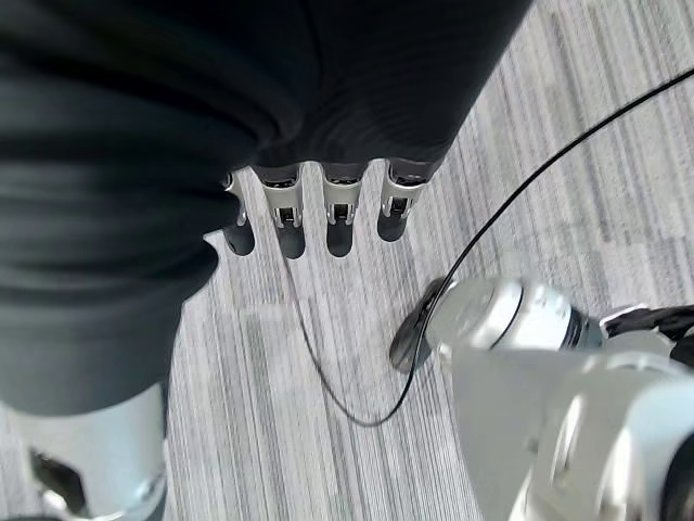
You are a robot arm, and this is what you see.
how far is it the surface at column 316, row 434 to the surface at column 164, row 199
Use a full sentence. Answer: Taking depth into account, the surface at column 316, row 434 and the surface at column 164, row 199 are 66.9 cm apart.
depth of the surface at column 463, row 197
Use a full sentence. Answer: The surface at column 463, row 197 appears at a camera distance of 61.5 cm.
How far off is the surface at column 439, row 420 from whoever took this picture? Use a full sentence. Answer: The surface at column 439, row 420 is at a depth of 61.9 cm.
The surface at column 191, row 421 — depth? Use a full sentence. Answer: From the lens, the surface at column 191, row 421 is about 68.1 cm away.
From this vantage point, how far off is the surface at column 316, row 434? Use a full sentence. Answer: Along the camera's viewing axis, the surface at column 316, row 434 is 64.8 cm out.
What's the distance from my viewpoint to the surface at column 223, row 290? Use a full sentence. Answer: The surface at column 223, row 290 sits 66.8 cm from the camera.
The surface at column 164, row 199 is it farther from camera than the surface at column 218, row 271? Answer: No.
